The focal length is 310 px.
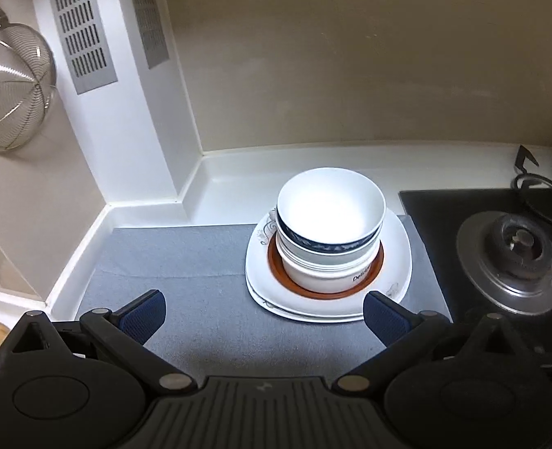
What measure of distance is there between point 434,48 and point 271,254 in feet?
1.508

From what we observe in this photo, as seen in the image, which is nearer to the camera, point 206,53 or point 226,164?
point 206,53

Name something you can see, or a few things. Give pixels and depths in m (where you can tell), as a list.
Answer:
- strainer [10, 86]
- nested bowls [330, 229]
- orange-rimmed plate [327, 304]: 0.345 m
- grey mat [177, 257]: 0.448 m

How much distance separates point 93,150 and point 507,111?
80.0cm

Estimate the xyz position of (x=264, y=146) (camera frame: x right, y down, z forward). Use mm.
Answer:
(-23, -154, 594)

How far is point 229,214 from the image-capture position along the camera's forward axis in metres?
0.526

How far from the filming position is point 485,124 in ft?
1.651

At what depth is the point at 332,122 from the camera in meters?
0.550

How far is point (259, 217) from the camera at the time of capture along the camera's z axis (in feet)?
1.665

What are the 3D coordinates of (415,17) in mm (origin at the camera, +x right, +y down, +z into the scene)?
(243, -355, 399)

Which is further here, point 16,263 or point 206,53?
point 206,53

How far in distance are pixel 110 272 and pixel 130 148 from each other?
19.9 cm

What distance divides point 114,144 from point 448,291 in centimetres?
53.0

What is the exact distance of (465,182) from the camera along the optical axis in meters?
0.512

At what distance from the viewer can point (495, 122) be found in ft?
1.627

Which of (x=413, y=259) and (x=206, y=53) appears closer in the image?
(x=413, y=259)

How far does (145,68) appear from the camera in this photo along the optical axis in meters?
0.368

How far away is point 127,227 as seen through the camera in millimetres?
517
